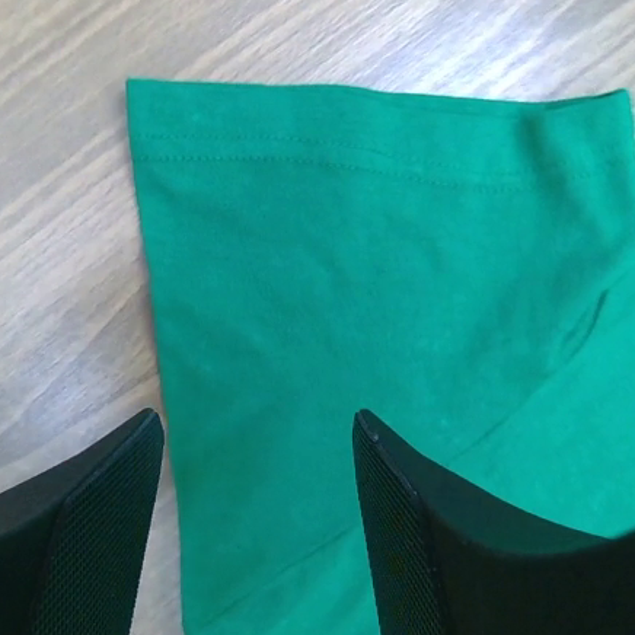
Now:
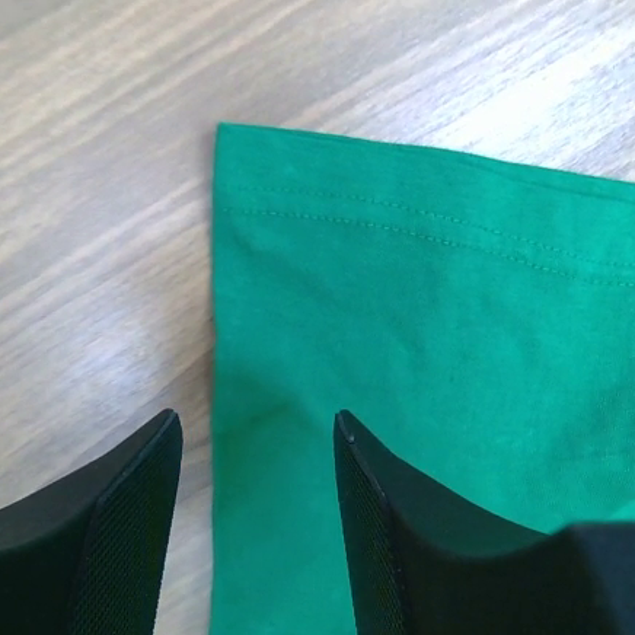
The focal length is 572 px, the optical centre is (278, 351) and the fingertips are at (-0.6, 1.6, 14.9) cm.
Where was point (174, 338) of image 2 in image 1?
[105, 281]
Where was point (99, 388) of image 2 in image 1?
[41, 336]
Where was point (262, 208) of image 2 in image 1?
[177, 155]
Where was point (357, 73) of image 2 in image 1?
[239, 22]
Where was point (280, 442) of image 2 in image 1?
[222, 368]
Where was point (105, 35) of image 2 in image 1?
[3, 7]
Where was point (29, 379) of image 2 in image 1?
out of view
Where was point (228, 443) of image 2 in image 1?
[174, 374]
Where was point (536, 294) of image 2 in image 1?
[433, 207]
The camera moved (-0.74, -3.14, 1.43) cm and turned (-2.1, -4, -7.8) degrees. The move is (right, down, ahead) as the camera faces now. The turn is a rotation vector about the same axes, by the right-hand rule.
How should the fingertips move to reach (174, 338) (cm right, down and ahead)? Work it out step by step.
Match in image 1: (105, 281)
Lens distortion: small
Corrected for the turn = (105, 281) rotated by (2.1, 4, 7.8) degrees = (159, 241)
Disparity in y = 241 - 338 = -97 px
Pixels from centre = 241 - 351 = -110 px
Depth = (focal length * move down - pixels from centre * move ahead) / disparity = (572 * (-3.14) - (-110) * 1.43) / (-97) = (-1796.08 - (-157.3)) / (-97) = -1638.78 / (-97) = 16.9 cm
Right of the camera = (x - centre x) * depth / focal length = (174 - 278) * 16.9 / 572 = -3.1 cm
Down from the camera = (y - centre y) * depth / focal length = (338 - 351) * 16.9 / 572 = -0.4 cm
From the fingertips = (right, down, depth) - fingertips = (-3.1, -0.4, 16.9) - (-0.6, 1.6, 14.9) = (-2.5, -2.0, 2.0) cm
Between the fingers? no
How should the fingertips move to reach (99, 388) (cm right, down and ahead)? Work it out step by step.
Match in image 1: (41, 336)
Lens distortion: small
Corrected for the turn = (41, 336) rotated by (2.1, 4, 7.8) degrees = (91, 287)
Disparity in y = 287 - 388 = -101 px
Pixels from centre = 287 - 351 = -64 px
Depth = (focal length * move down - pixels from centre * move ahead) / disparity = (572 * (-3.14) - (-64) * 1.43) / (-101) = (-1796.08 - (-91.52)) / (-101) = -1704.56 / (-101) = 16.9 cm
Right of the camera = (x - centre x) * depth / focal length = (99 - 278) * 16.9 / 572 = -5.3 cm
Down from the camera = (y - centre y) * depth / focal length = (388 - 351) * 16.9 / 572 = 1.1 cm
From the fingertips = (right, down, depth) - fingertips = (-5.3, 1.1, 16.9) - (-0.6, 1.6, 14.9) = (-4.7, -0.5, 2.0) cm
Between the fingers? no
